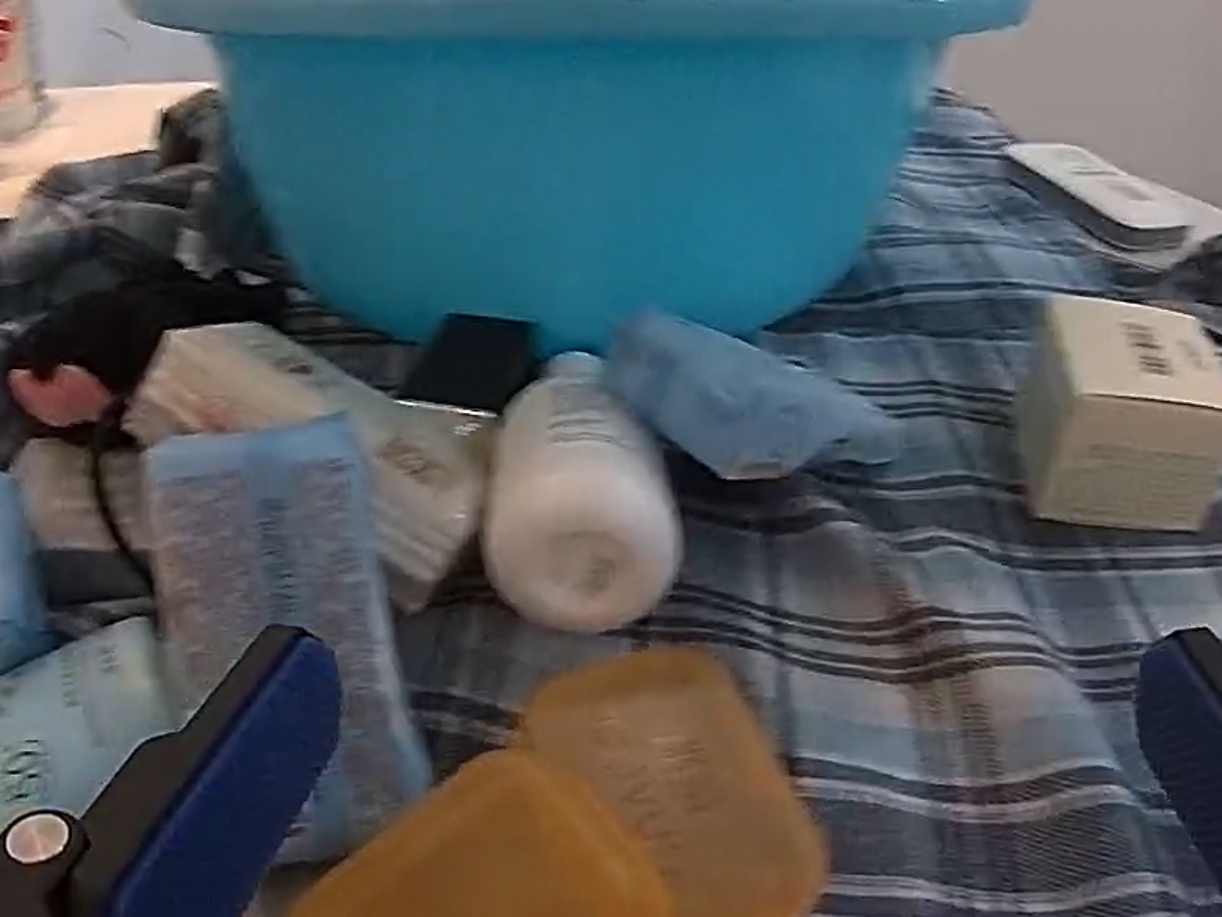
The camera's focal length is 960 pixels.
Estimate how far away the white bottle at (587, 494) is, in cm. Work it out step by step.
Actual size ≈ 3.8 cm
Endpoints: (480, 522), (666, 474)
Apparent size = sqrt((666 - 480)^2 + (522 - 474)^2) = 192 px
Depth = focal length * actual size / apparent size = 960 * 3.8 / 192 = 19.0 cm
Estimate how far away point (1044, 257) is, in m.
0.357
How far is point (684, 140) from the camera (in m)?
0.224
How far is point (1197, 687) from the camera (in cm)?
9.2
